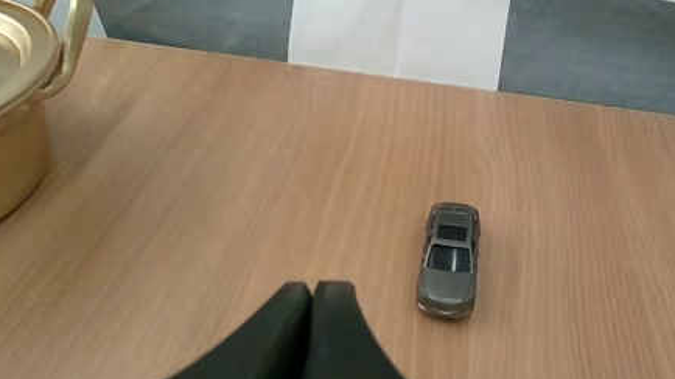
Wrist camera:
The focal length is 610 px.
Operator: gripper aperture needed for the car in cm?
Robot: approx. 2.5 centimeters
